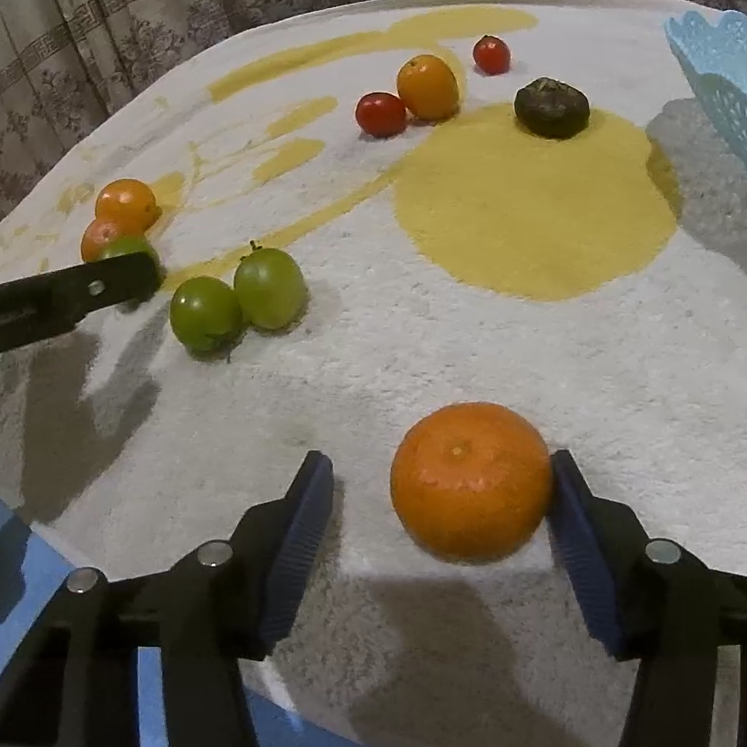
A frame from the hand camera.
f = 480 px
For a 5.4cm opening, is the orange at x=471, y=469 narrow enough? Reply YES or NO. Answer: YES
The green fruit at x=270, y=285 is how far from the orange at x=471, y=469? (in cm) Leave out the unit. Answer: 10.5
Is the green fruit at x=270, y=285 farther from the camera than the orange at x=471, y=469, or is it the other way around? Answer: green fruit
